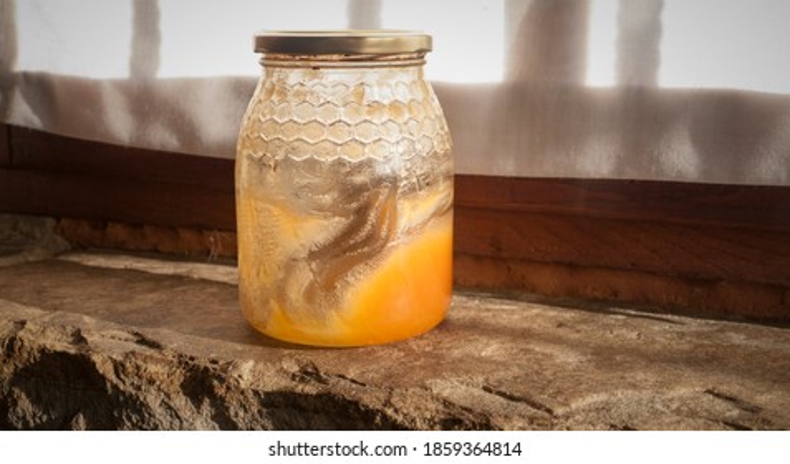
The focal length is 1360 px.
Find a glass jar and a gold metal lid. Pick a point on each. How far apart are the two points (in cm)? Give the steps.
Glass jar: pixel (345, 191), depth: about 63.4 cm
Gold metal lid: pixel (342, 42), depth: about 61.8 cm
Gap in the image plane: about 6.7 cm
Depth gap = 63.4 - 61.8 = 1.6 cm
Distance = sqrt(gap in the image plane^2 + depth gap^2) = sqrt(6.7^2 + 1.6^2) = 6.9 cm
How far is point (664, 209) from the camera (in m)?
0.717
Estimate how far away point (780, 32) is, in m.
0.651
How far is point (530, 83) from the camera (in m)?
0.700
